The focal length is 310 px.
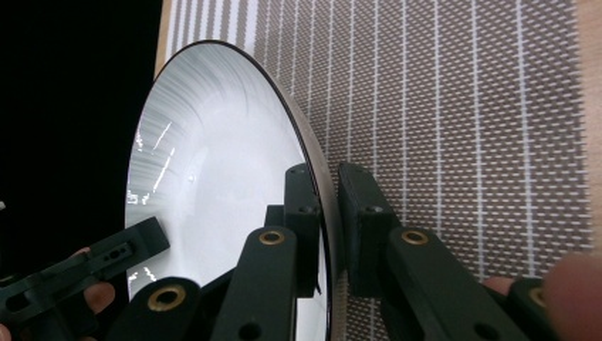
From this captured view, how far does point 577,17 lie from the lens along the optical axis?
87 millimetres

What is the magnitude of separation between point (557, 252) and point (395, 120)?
0.217 feet

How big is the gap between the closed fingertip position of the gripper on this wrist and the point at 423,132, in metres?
0.042

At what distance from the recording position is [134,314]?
0.050 metres

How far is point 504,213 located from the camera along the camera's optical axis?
3.66 inches

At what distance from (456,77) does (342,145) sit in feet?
0.171

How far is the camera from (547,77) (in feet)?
0.295

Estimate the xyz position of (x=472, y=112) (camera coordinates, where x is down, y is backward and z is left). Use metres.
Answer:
(-0.019, -0.103, -0.058)

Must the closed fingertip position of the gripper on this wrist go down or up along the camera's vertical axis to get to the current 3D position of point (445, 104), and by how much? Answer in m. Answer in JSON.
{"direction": "up", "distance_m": 0.030}

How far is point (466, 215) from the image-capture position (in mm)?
100

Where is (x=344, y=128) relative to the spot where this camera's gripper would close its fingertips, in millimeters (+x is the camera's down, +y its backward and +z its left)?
(-25, -27, -11)

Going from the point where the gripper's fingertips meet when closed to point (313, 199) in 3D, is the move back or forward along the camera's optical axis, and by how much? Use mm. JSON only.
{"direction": "back", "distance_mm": 33}

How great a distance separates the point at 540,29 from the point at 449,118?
3.5 centimetres

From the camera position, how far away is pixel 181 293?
0.055 meters

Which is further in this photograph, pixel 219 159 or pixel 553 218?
pixel 219 159

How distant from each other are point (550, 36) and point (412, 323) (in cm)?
9.2

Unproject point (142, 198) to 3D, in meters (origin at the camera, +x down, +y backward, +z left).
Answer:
(0.019, -0.204, 0.105)

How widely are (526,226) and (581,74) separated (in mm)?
45

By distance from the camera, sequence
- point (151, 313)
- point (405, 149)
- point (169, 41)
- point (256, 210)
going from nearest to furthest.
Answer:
1. point (151, 313)
2. point (405, 149)
3. point (256, 210)
4. point (169, 41)

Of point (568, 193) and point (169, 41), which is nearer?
point (568, 193)

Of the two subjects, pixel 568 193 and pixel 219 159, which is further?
pixel 219 159

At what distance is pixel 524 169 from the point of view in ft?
0.298

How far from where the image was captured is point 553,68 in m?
0.089

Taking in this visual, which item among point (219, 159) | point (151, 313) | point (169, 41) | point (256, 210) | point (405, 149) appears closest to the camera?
point (151, 313)

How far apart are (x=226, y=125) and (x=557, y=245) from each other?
0.459ft

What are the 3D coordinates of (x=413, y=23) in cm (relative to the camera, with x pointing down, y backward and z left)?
(-5.8, -12.2, -4.5)

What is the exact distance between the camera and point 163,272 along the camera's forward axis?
205 mm
